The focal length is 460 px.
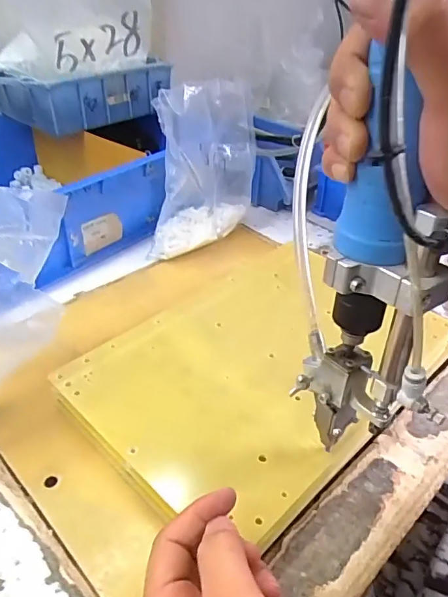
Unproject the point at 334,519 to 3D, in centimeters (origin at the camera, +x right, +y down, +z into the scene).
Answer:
(7.4, 14.8, 29.9)

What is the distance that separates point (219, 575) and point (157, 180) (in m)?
0.443

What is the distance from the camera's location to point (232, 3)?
922 mm

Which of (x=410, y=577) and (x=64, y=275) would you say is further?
(x=64, y=275)

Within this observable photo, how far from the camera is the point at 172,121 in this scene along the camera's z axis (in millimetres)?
454

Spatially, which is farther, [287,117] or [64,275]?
[287,117]

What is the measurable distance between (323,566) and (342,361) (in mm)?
132

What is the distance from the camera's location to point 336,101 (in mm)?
194

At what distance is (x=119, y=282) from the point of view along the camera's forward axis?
501 mm

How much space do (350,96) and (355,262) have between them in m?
0.070

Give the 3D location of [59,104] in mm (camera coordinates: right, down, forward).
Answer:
(-182, -214, 531)

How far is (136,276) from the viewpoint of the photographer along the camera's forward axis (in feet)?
1.676

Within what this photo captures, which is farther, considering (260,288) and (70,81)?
(70,81)

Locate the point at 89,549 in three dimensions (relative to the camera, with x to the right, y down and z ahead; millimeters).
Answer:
(-85, 158, 286)

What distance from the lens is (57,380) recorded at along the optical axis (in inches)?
13.80

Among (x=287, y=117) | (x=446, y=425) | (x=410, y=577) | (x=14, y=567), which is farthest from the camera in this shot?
(x=287, y=117)

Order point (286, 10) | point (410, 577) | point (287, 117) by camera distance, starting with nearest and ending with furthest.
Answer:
point (410, 577) < point (287, 117) < point (286, 10)

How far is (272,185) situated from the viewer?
24.01 inches

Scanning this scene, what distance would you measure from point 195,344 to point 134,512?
0.137 m

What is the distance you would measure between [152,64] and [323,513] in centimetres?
55.3

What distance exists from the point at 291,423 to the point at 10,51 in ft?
1.684

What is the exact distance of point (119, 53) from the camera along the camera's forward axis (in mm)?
567

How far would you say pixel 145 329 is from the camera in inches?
15.67
